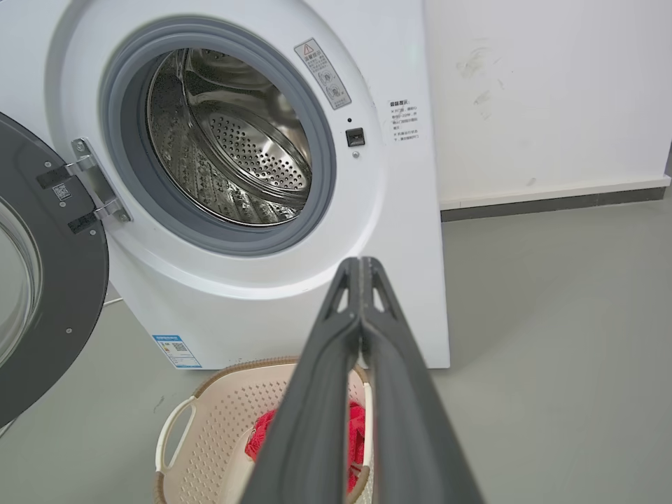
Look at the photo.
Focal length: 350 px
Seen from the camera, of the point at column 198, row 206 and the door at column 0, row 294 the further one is the point at column 198, row 206.
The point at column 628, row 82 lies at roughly 82 centimetres from the camera.
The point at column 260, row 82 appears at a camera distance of 78 centimetres.
